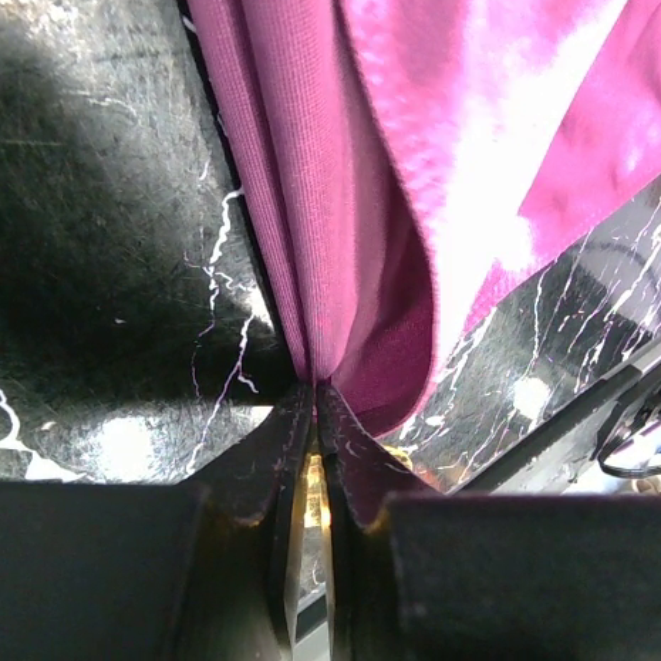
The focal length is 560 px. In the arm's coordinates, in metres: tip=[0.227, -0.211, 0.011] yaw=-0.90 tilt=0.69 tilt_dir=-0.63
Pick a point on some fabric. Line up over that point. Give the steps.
Fabric: pixel (434, 131)
Spot straight below the gripper: (310, 396)
Gap right in the picture ≈ 0.032 m
Gap up in the picture ≈ 0.066 m
Picture right, in the arm's axes = (cos(yaw), sin(yaw)) = (cos(-0.90), sin(-0.90)) = (0.622, -0.783)
Picture up, in the arm's axes = (-sin(yaw), cos(yaw)) = (0.783, 0.622)
Move = gap right * picture right + gap up * picture up = 0.032 * (0.622, -0.783) + 0.066 * (0.783, 0.622) = (0.072, 0.016) m
Target = tip + move = (0.227, -0.211) + (0.072, 0.016) = (0.299, -0.195) m
Length of the move = sqrt(0.072^2 + 0.016^2) = 0.074 m
Lined up to begin with (within 0.02 m)? 0.074 >= 0.02, so no
